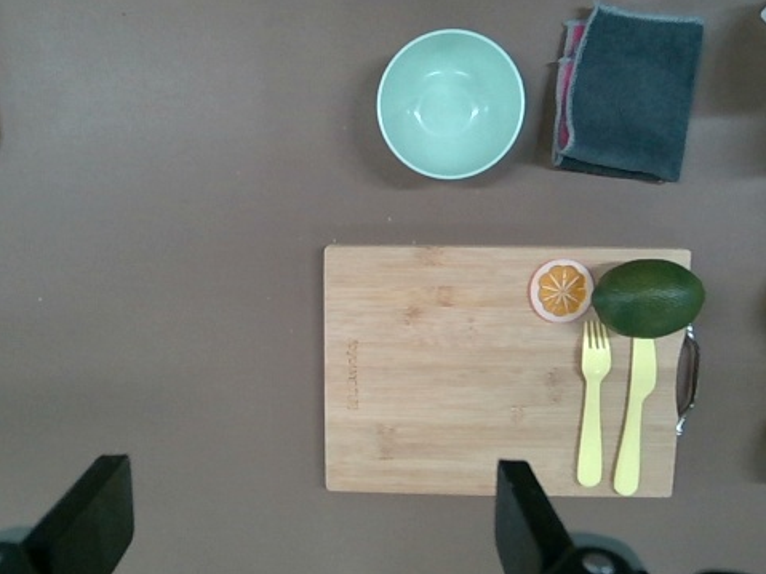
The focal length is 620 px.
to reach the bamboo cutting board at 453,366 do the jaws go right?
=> yes
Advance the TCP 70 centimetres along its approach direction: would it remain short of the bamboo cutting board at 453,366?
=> no
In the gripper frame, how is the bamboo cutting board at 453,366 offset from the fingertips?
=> 10.0 centimetres right / 9.6 centimetres down / 39.8 centimetres forward
